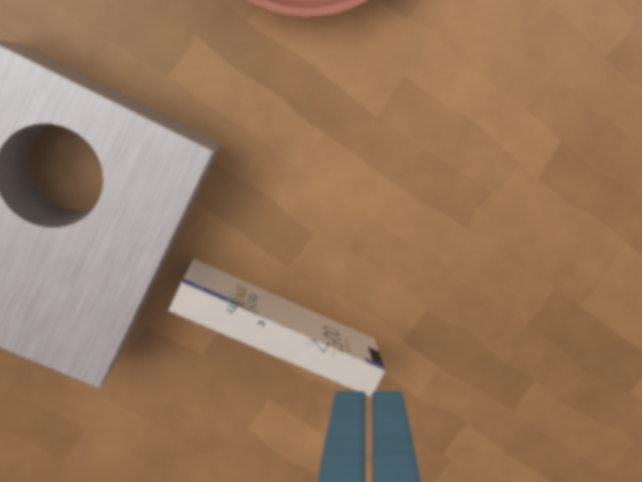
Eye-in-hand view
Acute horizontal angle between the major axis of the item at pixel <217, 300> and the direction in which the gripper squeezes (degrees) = 27
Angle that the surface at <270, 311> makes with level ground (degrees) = 90
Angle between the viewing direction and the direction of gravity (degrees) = 13
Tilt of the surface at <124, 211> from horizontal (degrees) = 0
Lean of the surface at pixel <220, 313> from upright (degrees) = 90
